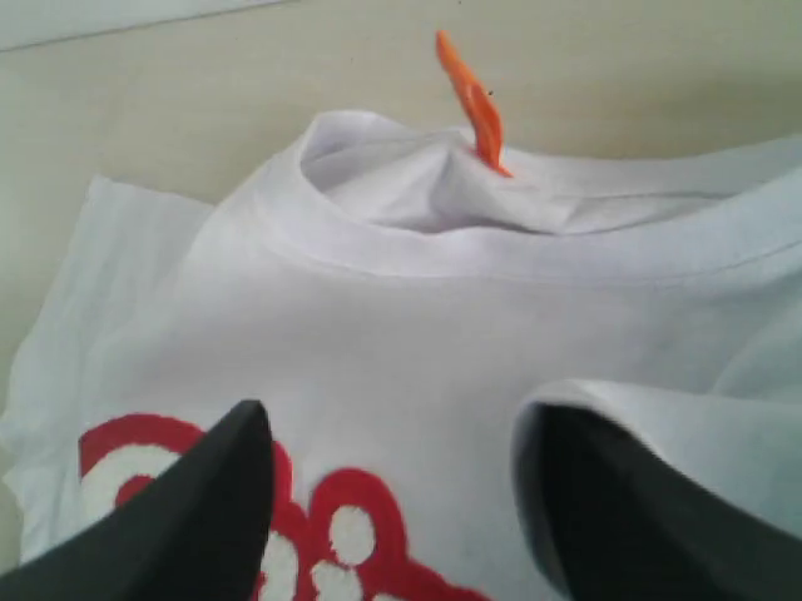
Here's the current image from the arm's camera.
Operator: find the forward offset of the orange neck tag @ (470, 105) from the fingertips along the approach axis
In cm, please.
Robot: 5.1 centimeters
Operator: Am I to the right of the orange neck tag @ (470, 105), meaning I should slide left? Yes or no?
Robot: no
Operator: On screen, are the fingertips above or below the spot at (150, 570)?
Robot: above
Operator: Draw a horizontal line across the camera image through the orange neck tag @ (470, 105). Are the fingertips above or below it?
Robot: below
